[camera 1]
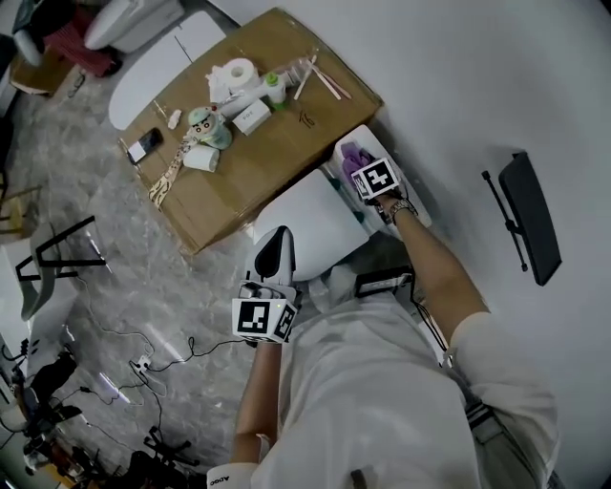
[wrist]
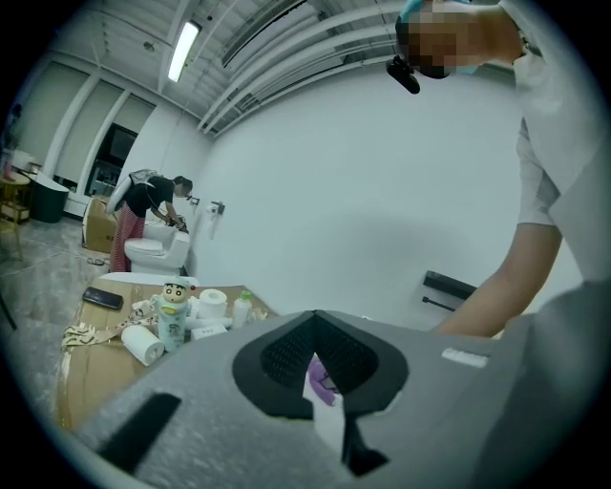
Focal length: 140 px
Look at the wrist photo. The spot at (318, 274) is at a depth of 0.63m.
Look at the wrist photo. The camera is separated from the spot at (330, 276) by 0.60m.
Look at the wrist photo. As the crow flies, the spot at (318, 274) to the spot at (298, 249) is 0.17m.
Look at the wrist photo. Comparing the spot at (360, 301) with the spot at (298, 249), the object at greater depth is the spot at (298, 249).
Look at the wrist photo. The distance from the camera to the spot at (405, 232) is 0.48m.
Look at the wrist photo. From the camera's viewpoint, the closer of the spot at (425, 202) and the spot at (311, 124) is the spot at (425, 202).
